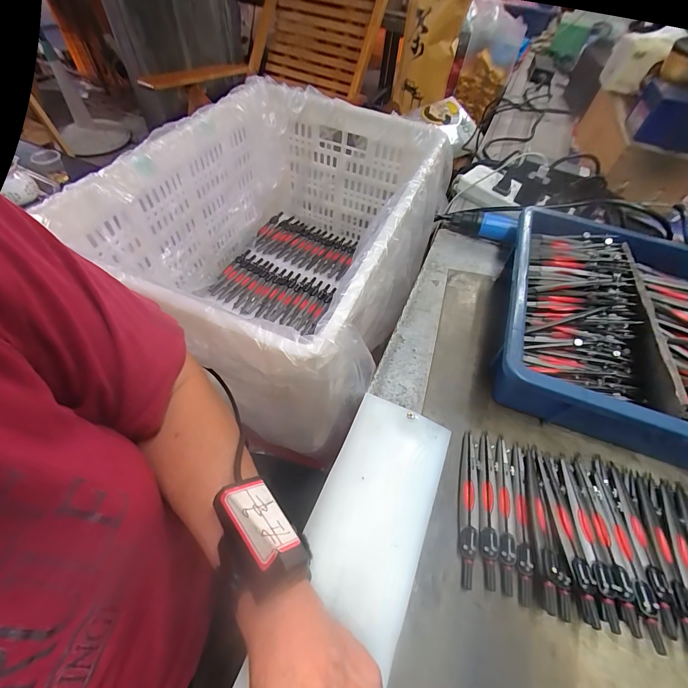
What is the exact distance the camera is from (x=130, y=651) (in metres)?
0.215

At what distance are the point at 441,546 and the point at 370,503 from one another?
67 millimetres

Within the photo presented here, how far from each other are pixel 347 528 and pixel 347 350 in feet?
0.483

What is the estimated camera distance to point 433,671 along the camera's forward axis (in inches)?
9.65

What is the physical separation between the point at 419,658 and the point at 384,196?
64.5 cm

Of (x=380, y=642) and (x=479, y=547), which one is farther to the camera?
(x=479, y=547)

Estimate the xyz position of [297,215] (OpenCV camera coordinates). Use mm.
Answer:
(-101, -279, 753)

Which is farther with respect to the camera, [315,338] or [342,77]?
[342,77]

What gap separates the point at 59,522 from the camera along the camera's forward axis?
0.167m

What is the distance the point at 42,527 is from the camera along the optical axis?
161 millimetres

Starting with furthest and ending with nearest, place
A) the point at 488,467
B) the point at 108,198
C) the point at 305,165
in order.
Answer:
the point at 305,165
the point at 108,198
the point at 488,467

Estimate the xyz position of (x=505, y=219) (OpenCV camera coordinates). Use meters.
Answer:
(0.239, -0.184, 0.511)

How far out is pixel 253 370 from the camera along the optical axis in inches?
12.76

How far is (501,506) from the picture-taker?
0.305 m

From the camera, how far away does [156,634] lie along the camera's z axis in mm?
239

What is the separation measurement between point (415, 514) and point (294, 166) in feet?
2.102

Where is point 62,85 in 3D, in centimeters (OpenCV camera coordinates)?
(-134.8, -123.7, 165.4)

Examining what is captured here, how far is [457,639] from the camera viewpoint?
258 millimetres

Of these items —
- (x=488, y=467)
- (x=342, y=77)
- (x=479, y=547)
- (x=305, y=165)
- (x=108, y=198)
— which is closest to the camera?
(x=479, y=547)

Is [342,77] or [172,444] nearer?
[172,444]

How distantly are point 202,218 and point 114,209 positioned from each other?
0.566ft

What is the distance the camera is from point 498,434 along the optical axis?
349mm

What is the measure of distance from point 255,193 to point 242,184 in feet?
0.093
